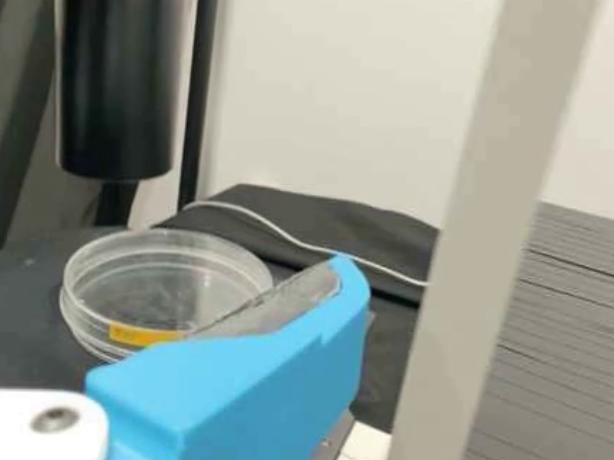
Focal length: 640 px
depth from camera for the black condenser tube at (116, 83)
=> 197 millimeters, roughly.
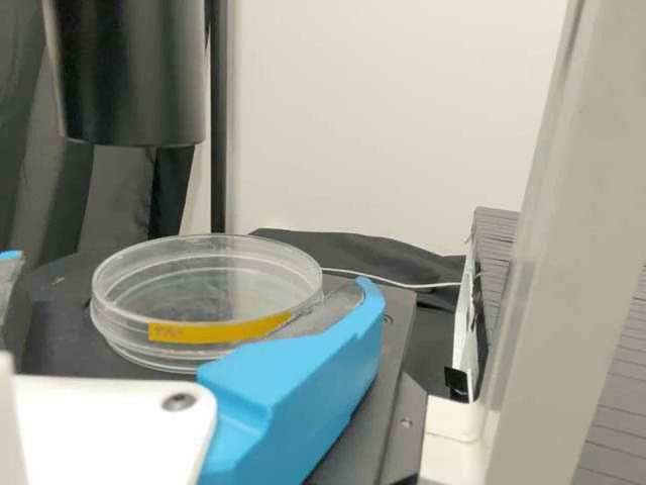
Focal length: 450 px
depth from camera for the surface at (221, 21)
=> 743 millimeters, roughly.
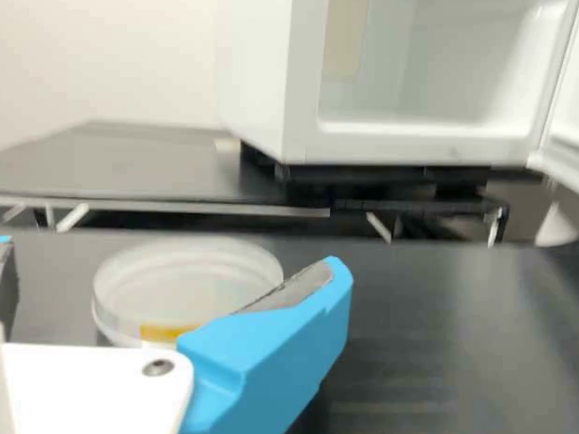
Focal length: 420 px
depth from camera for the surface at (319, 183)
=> 407 millimeters, roughly.
